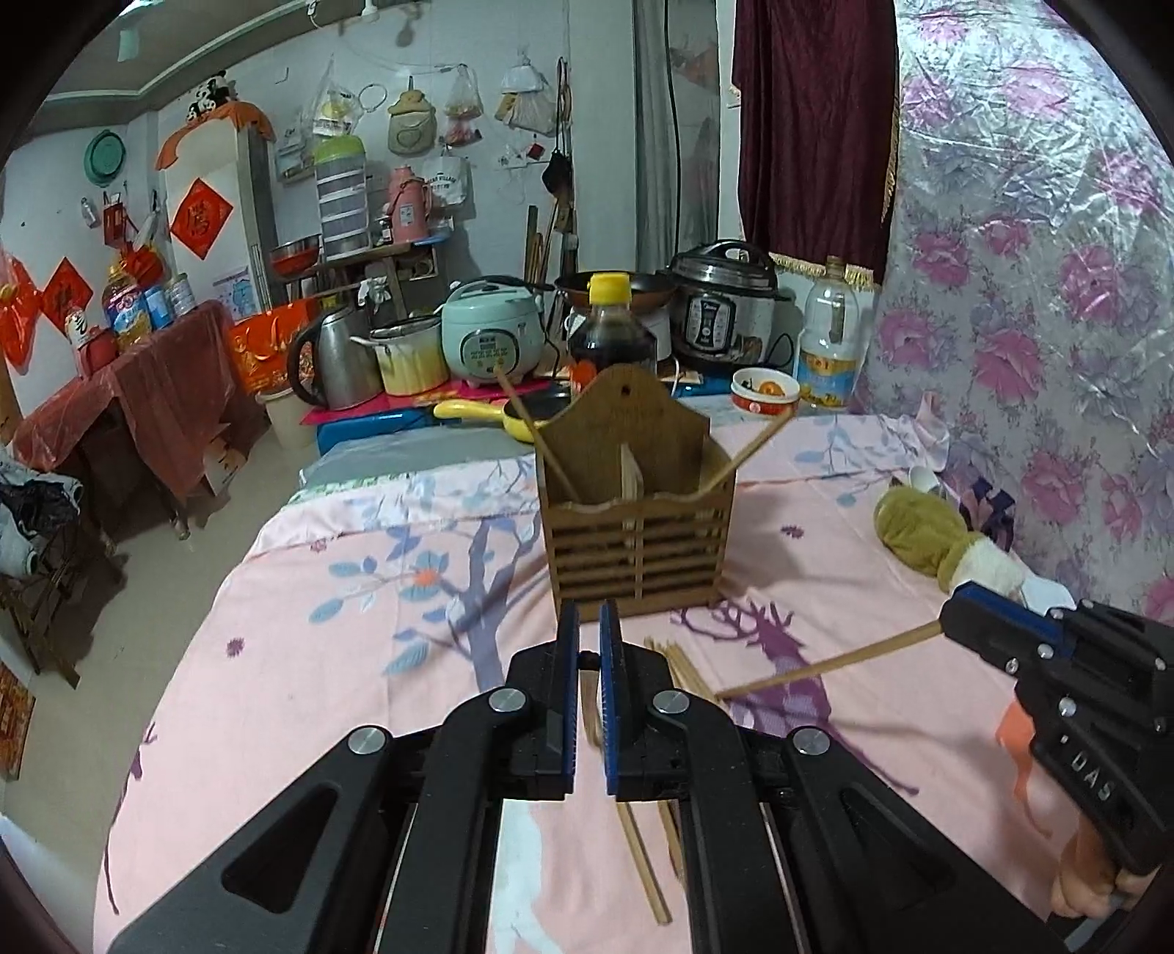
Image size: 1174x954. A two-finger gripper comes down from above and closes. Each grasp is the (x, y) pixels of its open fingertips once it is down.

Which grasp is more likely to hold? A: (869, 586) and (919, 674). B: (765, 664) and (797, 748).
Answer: A

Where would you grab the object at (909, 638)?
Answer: [[876, 586], [935, 659]]

